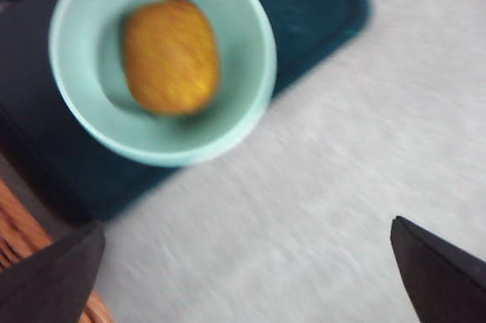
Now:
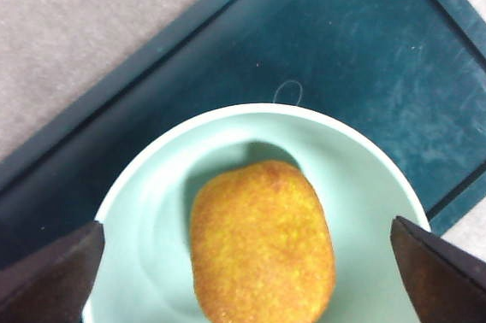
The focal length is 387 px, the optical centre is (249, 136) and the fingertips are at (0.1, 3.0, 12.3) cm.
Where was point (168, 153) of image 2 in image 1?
out of view
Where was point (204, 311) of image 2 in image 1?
[132, 92]
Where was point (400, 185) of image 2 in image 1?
[254, 7]
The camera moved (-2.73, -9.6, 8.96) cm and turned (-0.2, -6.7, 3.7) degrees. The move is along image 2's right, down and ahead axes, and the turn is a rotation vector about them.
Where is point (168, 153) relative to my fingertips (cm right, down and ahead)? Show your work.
Match in image 1: out of view, so can't triangulate
Depth by eye ≈ 16.0 cm
Right of the camera = (x - centre x) · depth / focal length = (168 - 249) · 16.0 / 387 = -3.3 cm
Down from the camera = (y - centre y) · depth / focal length = (153 - 136) · 16.0 / 387 = 0.7 cm
From the fingertips = (right, down, depth) - fingertips = (-3.3, 0.7, 16.0) - (0.1, 3.0, 12.3) = (-3.4, -2.3, 3.7) cm
Is that point where the fingertips would close? no
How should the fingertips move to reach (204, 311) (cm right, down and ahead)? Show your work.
Match in image 1: (132, 92)
Lens distortion: small
Without the rotation = (132, 92) rotated by (0.2, 6.7, -3.7) degrees = (177, 98)
Parallax in y = 98 - 311 = -213 px
Pixels from centre = 98 - 136 = -38 px
Depth = (focal length · move down - pixels from centre · move ahead) / parallax = (387 · (-9.6) - (-38) · 8.96) / (-213) = (-3715.2 - (-340.48)) / (-213) = -3374.72 / (-213) = 15.8 cm
Right of the camera = (x - centre x) · depth / focal length = (204 - 249) · 15.8 / 387 = -1.8 cm
Down from the camera = (y - centre y) · depth / focal length = (311 - 136) · 15.8 / 387 = 7.1 cm
From the fingertips = (right, down, depth) - fingertips = (-1.8, 7.1, 15.8) - (0.1, 3.0, 12.3) = (-1.9, 4.1, 3.5) cm
Is that point where the fingertips would close? no
